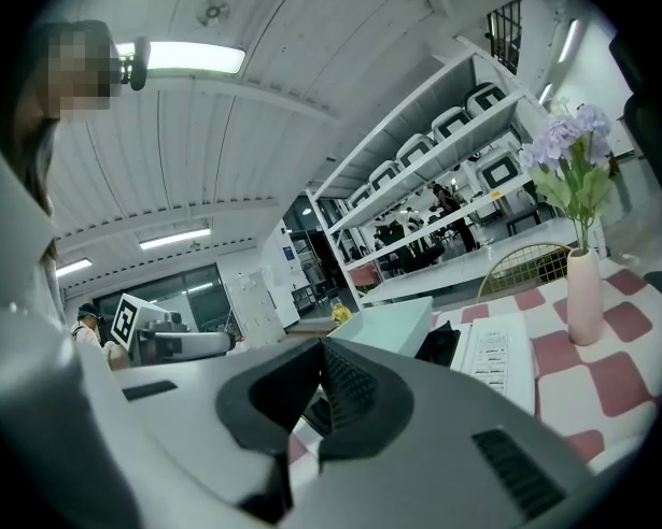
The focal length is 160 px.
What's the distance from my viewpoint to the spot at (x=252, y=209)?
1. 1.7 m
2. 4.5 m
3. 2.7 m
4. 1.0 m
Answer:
3.
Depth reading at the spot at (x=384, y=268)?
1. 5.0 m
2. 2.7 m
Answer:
2.
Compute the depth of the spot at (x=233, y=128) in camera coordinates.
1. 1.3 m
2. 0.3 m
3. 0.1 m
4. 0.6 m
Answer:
1.
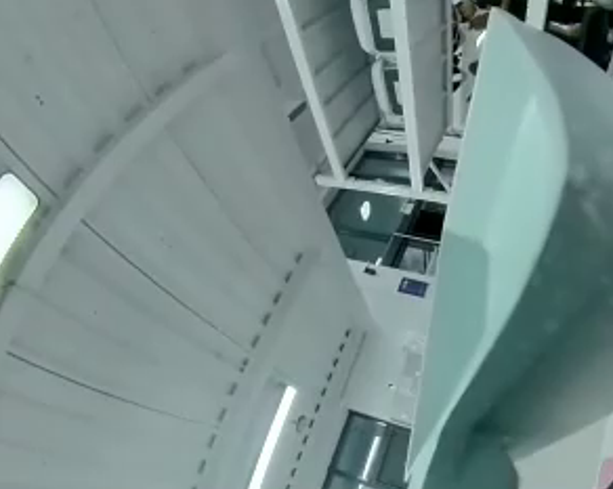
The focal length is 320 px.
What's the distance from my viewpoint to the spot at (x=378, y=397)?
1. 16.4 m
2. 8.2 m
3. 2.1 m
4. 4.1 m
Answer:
4.
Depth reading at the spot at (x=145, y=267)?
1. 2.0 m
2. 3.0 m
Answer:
1.
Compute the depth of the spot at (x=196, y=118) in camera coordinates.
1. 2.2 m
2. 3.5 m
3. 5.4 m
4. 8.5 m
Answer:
1.
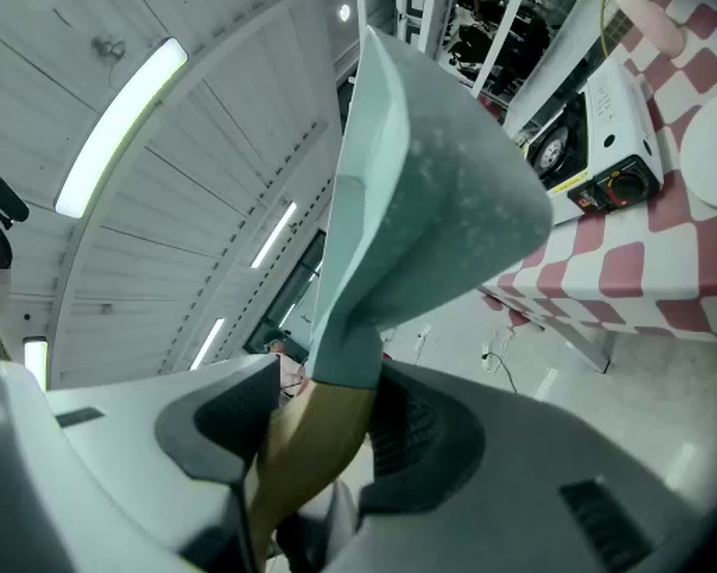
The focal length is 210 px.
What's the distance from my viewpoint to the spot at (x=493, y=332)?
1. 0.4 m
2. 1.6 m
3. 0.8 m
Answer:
2.
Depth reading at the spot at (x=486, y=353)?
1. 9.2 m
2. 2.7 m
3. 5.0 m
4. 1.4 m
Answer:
4.
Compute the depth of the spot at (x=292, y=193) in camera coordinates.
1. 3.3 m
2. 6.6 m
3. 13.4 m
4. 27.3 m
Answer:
1.
